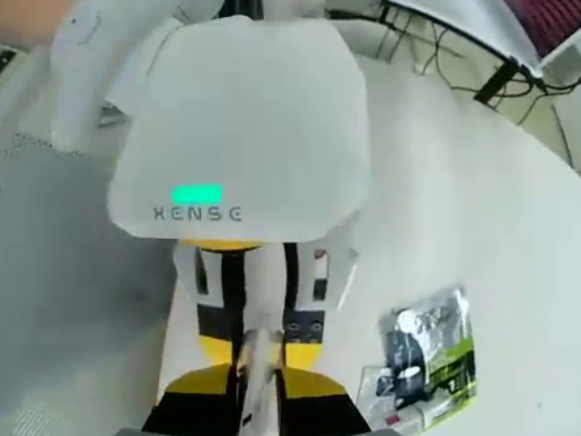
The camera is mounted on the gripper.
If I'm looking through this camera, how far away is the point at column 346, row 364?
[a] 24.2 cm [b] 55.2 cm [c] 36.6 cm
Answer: a
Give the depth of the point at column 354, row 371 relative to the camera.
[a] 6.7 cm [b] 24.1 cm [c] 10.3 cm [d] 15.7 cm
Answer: b
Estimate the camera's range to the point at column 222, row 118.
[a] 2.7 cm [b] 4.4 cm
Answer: b
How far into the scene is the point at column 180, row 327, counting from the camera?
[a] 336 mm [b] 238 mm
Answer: b
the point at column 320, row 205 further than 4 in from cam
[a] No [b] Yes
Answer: a
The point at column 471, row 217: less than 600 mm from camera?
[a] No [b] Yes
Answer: b
